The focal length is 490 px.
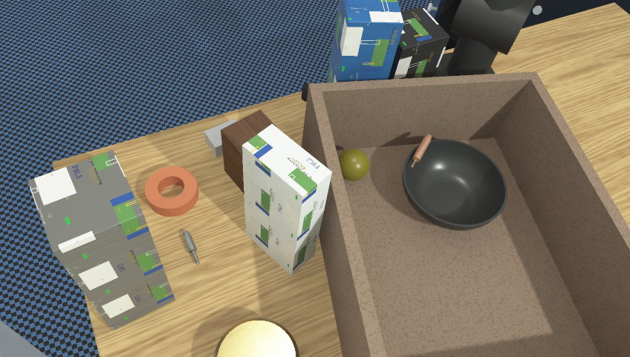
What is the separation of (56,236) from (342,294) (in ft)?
0.88

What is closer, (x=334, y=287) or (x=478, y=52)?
(x=334, y=287)

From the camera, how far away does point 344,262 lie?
0.48 metres

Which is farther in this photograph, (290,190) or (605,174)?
(605,174)

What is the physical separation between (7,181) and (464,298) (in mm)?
1482

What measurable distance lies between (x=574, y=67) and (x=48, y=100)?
1637mm

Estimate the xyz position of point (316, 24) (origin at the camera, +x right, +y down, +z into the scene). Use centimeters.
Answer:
(0.8, -65.9, 209.8)

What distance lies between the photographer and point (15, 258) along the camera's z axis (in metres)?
1.38

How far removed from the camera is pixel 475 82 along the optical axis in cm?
61.3

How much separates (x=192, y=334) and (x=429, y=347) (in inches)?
10.13

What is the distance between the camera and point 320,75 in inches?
75.66

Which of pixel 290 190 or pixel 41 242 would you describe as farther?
pixel 41 242

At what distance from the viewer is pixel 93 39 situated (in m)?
1.92

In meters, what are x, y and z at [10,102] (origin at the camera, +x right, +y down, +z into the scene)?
(-1.056, -0.264, 1.699)

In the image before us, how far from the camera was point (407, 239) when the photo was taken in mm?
611

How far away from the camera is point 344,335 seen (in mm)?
507

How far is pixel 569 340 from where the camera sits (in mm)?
556
